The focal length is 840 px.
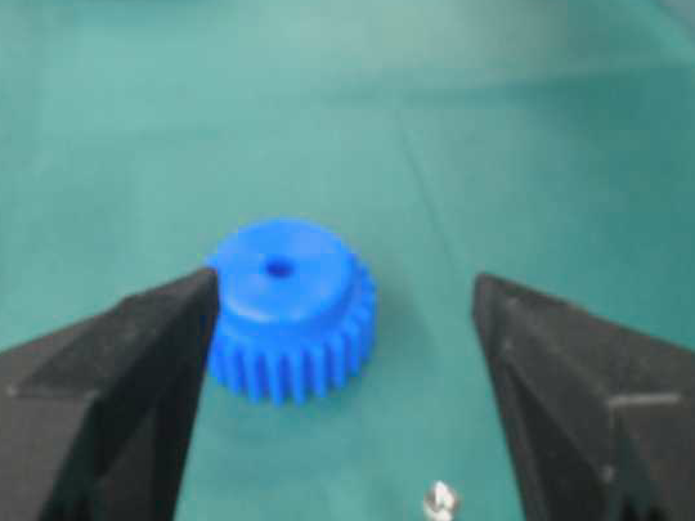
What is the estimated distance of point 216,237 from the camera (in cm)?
42.1

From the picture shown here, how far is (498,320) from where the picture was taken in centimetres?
14.6

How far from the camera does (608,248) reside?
414 mm

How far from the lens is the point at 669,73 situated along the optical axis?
1.734 feet

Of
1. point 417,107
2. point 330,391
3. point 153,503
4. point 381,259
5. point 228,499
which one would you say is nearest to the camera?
point 153,503

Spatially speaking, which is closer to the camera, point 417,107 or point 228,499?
point 228,499

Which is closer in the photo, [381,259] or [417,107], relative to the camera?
[381,259]

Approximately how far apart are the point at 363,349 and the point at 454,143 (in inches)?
6.66

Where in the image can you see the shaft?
(439, 501)

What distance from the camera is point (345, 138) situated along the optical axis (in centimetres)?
48.0

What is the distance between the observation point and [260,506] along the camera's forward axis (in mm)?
313

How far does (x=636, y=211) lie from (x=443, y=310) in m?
0.13

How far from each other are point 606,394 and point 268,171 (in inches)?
14.67

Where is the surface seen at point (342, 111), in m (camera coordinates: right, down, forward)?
(-0.003, -0.089, 0.499)

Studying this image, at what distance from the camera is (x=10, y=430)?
0.282 ft

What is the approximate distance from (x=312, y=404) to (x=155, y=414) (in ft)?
0.73

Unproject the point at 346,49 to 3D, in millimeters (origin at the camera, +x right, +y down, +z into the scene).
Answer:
(0, -138, 549)

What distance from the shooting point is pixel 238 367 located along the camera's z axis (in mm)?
338

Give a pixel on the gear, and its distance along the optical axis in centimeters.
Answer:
(288,309), 32.8 centimeters
